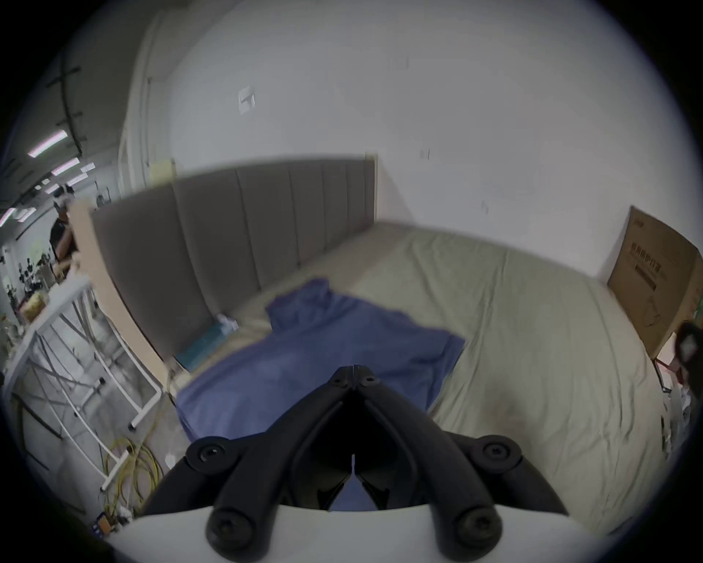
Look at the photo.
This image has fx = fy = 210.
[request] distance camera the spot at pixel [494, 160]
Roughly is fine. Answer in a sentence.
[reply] In this image, the depth of the spot at pixel [494, 160] is roughly 72 cm.
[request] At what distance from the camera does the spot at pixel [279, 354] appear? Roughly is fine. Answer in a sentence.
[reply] The z-distance from the camera to the spot at pixel [279, 354] is 34 cm.
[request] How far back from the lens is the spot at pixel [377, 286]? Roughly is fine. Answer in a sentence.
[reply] The z-distance from the camera to the spot at pixel [377, 286] is 55 cm.
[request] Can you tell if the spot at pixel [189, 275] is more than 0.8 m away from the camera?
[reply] No
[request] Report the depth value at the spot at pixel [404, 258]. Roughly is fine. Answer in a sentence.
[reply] The range from the camera to the spot at pixel [404, 258] is 69 cm.
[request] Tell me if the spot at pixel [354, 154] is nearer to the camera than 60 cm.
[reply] No
